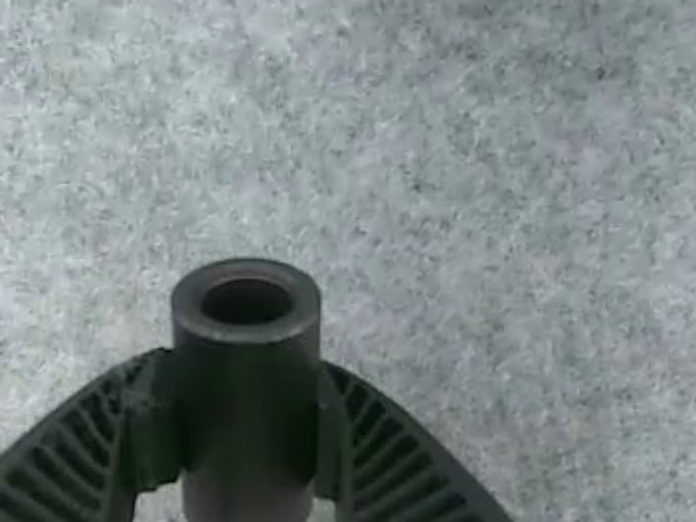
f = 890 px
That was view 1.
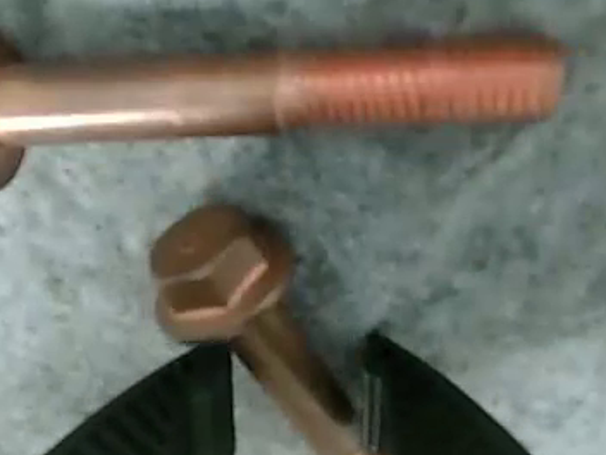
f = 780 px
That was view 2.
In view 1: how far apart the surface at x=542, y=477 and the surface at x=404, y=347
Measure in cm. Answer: Around 5.4 centimetres.
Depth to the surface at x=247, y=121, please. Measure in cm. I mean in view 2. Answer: About 8.8 centimetres.
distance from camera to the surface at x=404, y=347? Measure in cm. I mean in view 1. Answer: Roughly 25.2 centimetres from the viewpoint.
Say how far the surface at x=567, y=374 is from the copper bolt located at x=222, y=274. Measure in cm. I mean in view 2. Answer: About 5.6 centimetres, straight-line.
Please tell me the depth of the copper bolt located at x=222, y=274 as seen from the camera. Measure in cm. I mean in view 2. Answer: The camera is 9.4 centimetres from the copper bolt located at x=222, y=274.
